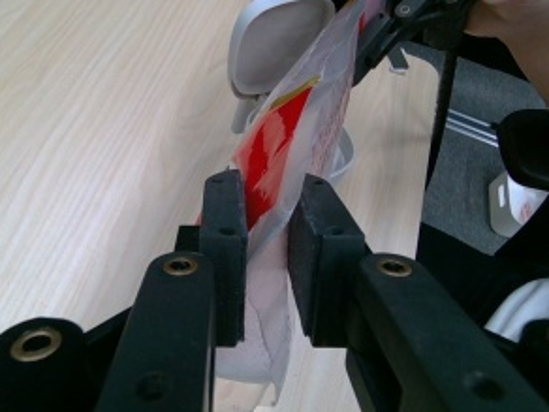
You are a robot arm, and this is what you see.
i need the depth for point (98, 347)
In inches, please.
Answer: 2.6 in.
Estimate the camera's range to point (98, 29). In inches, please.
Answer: 17.4 in.
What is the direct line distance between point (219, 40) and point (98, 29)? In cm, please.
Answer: 13.6 cm.
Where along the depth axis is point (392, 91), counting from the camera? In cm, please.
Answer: 49.5 cm.
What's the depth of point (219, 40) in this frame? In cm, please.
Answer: 47.3 cm.
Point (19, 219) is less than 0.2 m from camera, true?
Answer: No.
